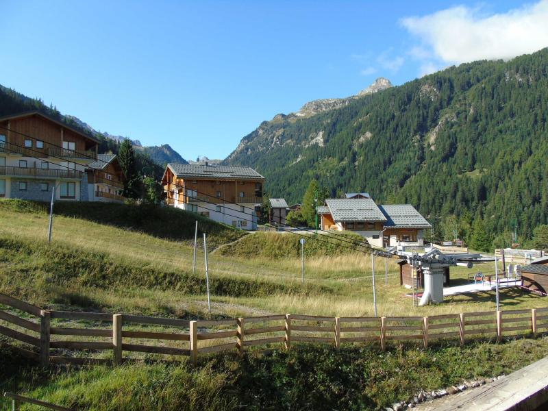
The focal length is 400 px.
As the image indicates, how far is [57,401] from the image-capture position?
24.8 ft

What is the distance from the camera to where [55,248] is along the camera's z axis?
74.2ft

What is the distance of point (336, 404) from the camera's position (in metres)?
11.8

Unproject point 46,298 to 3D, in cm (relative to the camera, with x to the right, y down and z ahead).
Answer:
(-890, 364, 1582)

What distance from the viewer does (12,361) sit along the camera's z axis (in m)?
8.79

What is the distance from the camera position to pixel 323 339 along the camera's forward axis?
1346cm

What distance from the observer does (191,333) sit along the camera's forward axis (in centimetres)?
1023

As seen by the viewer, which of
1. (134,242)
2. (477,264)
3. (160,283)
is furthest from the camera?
(477,264)

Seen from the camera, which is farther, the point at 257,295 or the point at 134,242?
the point at 134,242

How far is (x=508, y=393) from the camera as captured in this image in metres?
11.6

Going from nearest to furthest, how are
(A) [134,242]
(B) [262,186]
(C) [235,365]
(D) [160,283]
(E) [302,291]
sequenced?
(C) [235,365] < (D) [160,283] < (E) [302,291] < (A) [134,242] < (B) [262,186]

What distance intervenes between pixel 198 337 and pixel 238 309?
28.6ft

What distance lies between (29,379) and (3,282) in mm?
10002

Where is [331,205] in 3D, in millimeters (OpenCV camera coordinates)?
(10688, -64, 75438)

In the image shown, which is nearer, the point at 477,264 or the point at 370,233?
the point at 477,264

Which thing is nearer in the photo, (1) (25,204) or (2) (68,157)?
(1) (25,204)

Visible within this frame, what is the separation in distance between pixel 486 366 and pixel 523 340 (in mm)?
4106

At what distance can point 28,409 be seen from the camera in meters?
7.05

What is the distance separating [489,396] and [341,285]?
18.7 m

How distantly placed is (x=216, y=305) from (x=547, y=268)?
975 inches

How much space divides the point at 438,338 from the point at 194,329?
10334mm

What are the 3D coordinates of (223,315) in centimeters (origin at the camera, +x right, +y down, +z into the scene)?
(-219, 477, 1753)

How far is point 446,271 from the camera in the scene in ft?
110
